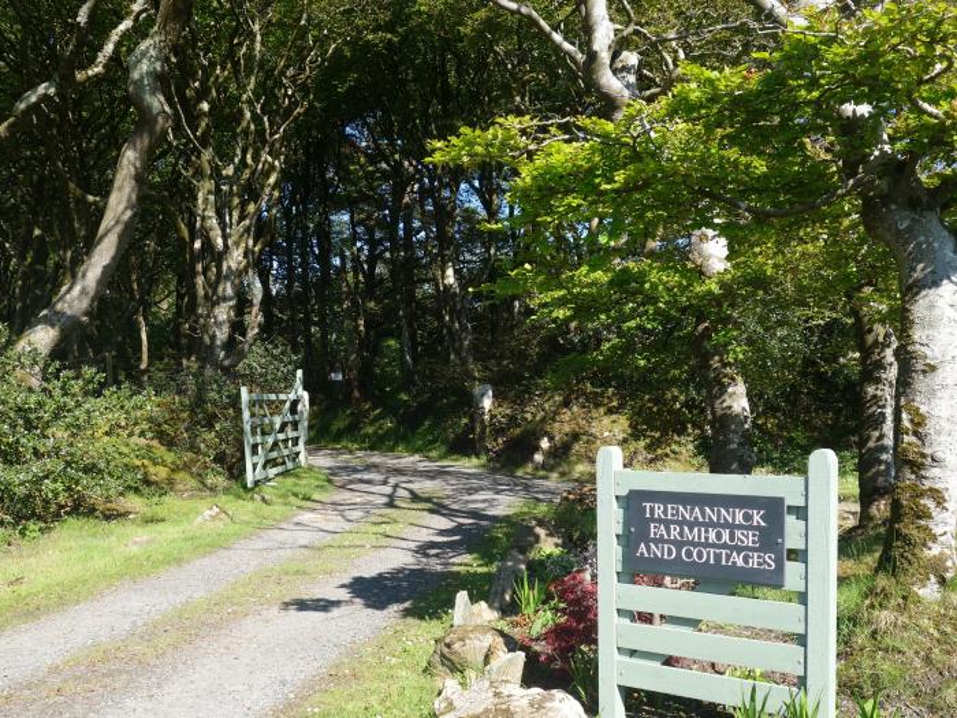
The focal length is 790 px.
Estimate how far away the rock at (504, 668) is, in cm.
530.9
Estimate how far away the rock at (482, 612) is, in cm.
702.3
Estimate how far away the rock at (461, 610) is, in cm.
673.0
